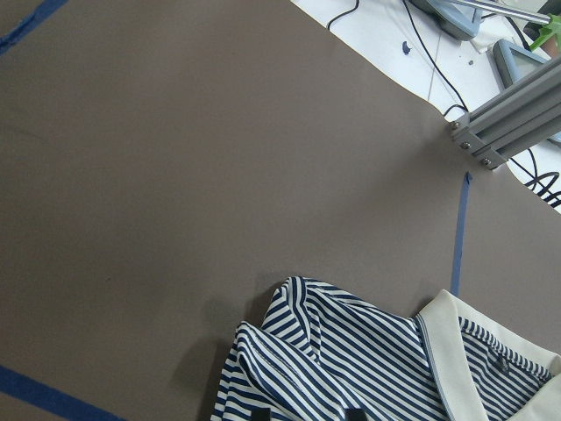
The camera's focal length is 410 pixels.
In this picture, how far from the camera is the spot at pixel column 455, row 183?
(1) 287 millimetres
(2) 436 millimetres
(2)
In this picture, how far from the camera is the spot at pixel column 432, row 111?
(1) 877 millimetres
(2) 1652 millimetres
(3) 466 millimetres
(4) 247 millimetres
(3)
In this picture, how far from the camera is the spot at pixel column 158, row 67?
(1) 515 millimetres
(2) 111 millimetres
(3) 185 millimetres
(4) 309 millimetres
(4)
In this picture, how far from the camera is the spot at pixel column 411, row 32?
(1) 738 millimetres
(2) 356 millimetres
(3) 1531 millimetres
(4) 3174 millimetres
(1)
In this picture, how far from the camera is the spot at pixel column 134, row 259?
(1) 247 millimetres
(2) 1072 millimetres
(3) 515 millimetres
(1)
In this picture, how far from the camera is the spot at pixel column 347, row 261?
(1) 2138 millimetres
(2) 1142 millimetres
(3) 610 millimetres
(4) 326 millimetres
(4)
